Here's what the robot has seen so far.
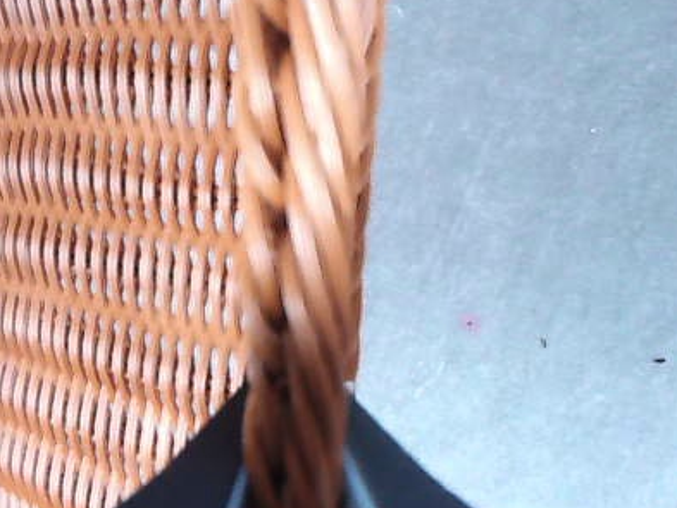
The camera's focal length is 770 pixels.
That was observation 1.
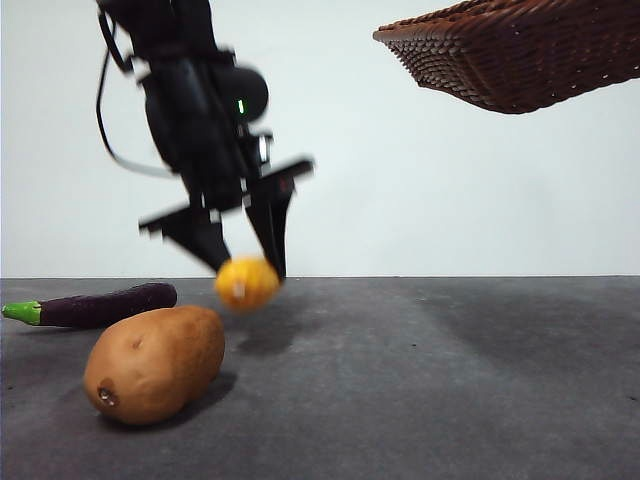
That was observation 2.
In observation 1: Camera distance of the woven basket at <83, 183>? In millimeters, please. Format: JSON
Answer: {"value_mm": 194}
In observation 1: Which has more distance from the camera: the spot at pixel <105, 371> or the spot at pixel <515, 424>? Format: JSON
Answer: {"value": "spot at pixel <515, 424>"}
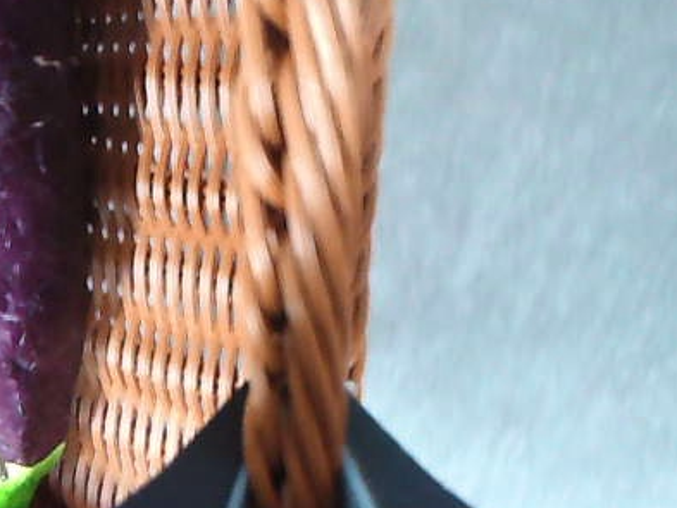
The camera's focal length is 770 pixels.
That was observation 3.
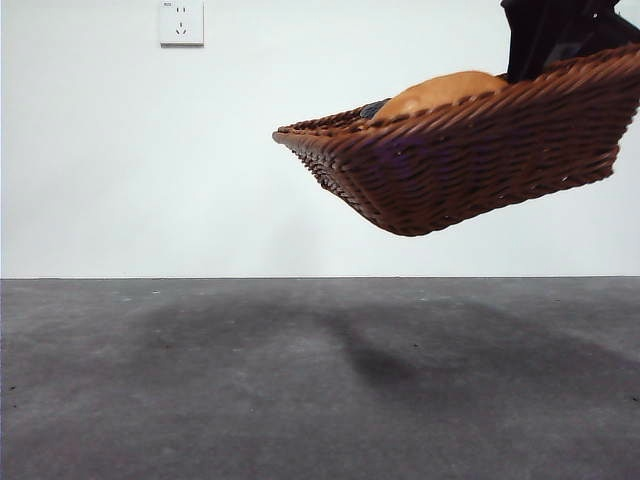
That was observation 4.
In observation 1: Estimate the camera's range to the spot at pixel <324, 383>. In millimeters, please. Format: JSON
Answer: {"value_mm": 97}
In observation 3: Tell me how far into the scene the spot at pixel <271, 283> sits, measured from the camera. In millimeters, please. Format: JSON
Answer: {"value_mm": 98}
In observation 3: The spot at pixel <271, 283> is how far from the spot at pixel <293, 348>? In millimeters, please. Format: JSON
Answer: {"value_mm": 9}
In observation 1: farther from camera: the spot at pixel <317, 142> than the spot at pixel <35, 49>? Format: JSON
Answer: {"value": false}
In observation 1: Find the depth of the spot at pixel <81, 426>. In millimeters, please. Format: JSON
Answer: {"value_mm": 200}
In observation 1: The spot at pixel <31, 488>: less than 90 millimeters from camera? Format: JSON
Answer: {"value": false}
